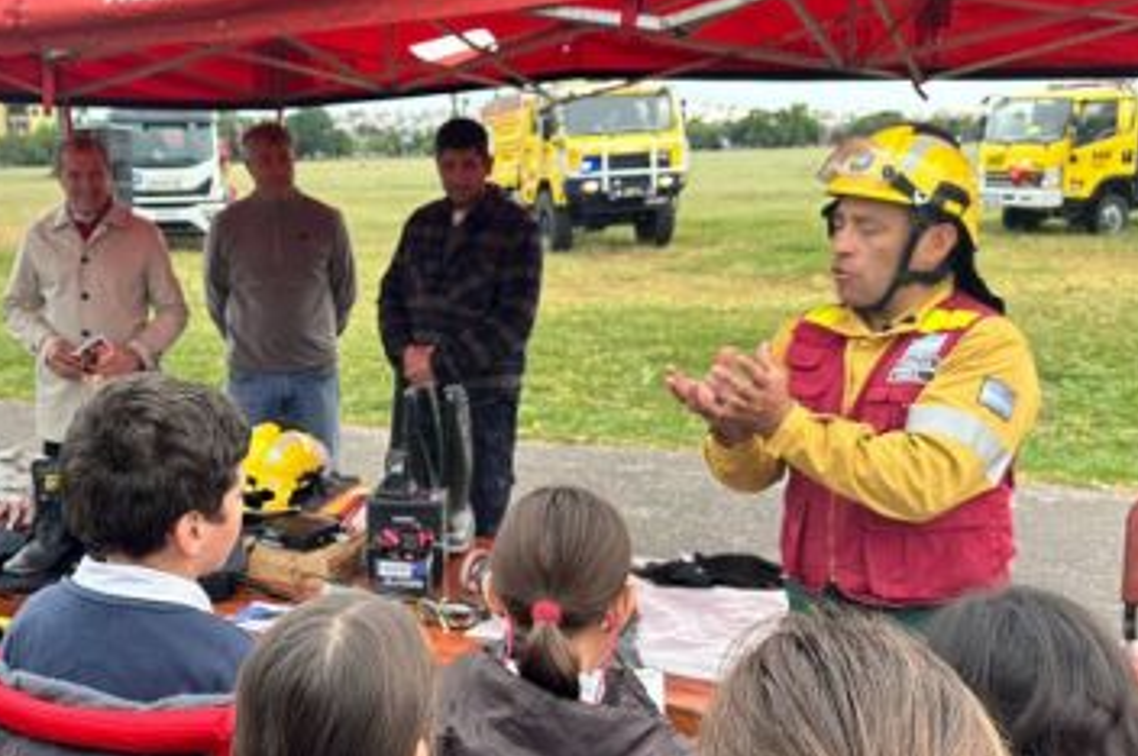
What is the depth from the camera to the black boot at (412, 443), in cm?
379.3
